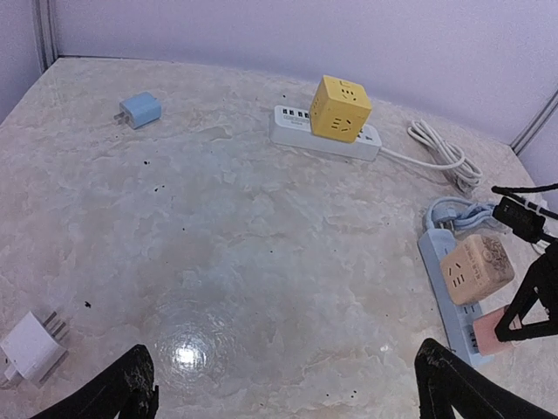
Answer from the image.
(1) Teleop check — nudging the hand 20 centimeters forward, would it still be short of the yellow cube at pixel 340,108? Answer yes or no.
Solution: yes
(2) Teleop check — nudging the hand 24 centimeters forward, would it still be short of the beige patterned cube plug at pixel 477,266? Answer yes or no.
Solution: no
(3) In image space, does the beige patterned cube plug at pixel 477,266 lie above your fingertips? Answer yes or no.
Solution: yes
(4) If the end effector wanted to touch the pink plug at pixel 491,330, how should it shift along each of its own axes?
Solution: 20.4 centimeters right, 12.0 centimeters down, 9.5 centimeters forward
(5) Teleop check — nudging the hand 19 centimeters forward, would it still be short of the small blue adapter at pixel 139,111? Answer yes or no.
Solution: yes
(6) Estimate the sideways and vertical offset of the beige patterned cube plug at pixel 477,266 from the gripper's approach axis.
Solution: 19.4 centimeters right, 7.6 centimeters down
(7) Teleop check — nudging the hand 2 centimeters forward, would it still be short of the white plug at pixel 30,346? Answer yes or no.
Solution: yes
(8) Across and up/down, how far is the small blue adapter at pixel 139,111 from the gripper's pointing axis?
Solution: 17.5 centimeters left, 4.6 centimeters up
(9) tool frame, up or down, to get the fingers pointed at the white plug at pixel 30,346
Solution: down
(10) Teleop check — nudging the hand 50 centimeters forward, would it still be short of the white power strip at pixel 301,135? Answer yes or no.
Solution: no
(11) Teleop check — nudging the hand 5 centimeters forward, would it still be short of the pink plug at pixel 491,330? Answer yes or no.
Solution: yes
